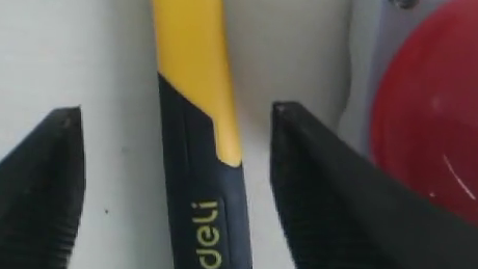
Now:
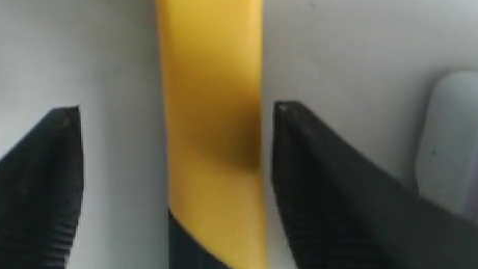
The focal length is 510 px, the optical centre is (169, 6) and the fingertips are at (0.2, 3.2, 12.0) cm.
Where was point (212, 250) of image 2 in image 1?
[190, 100]
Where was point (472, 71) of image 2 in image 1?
out of view
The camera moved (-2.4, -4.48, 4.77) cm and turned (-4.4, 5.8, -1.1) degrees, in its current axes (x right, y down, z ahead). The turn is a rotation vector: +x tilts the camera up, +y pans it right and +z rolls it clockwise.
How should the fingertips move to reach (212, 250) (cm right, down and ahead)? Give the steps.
In image 1: (190, 100)
Lens distortion: small
Without the rotation = (190, 100) rotated by (4.4, -5.8, 1.1) degrees = (137, 60)
Shift in y = 60 − 250 = -190 px
Pixels from centre = 60 − 6 = 54 px
Depth = (focal length × move down − pixels from centre × move ahead) ÷ shift = (510 × (-4.48) − 54 × 4.77) ÷ (-190) = (-2284.8 − 257.58) ÷ (-190) = -2542.38 ÷ (-190) = 13.4 cm
Right of the camera = (x − centre x) × depth ÷ focal length = (212 − 169) × 13.4 ÷ 510 = 1.1 cm
Down from the camera = (y − centre y) × depth ÷ focal length = (250 − 6) × 13.4 ÷ 510 = 6.4 cm
From the fingertips = (right, down, depth) − fingertips = (1.1, 6.4, 13.4) − (0.2, 3.2, 12.0) = (0.9, 3.2, 1.4) cm
Between the fingers? no
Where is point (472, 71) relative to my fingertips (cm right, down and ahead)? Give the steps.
In image 1: out of view, so can't triangulate
Depth ≈ 14.4 cm
Right of the camera ≈ 8.4 cm
Down from the camera ≈ 1.8 cm
From the fingertips = (right, down, depth) − fingertips = (8.4, 1.8, 14.4) − (0.2, 3.2, 12.0) = (8.2, -1.4, 2.4) cm
Between the fingers? no
